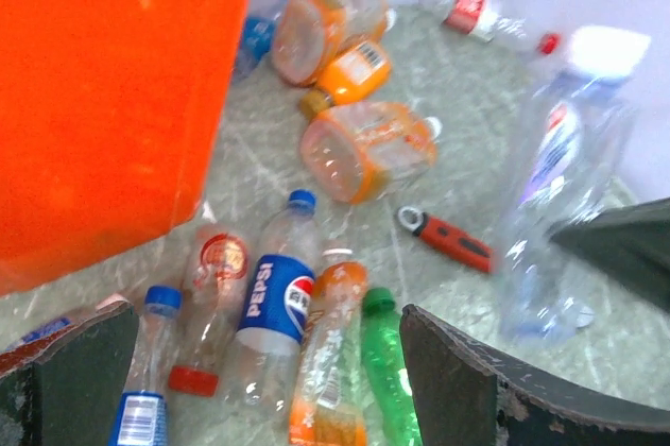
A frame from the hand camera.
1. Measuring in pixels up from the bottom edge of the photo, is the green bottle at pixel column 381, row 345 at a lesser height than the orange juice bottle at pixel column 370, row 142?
yes
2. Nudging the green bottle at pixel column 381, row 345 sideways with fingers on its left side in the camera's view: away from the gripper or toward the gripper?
away from the gripper
